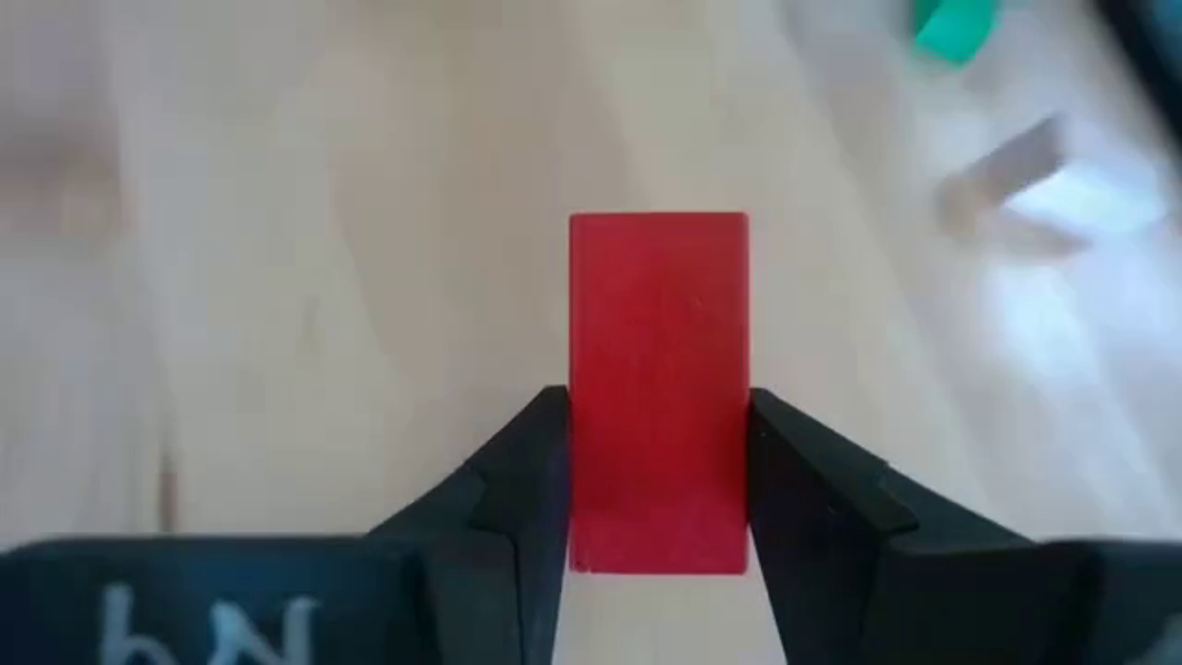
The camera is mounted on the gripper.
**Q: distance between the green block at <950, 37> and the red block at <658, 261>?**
26.9 centimeters.

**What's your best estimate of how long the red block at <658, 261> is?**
5.9 centimeters.

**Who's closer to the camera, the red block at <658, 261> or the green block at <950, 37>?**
The red block.

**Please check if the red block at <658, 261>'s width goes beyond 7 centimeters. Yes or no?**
No.

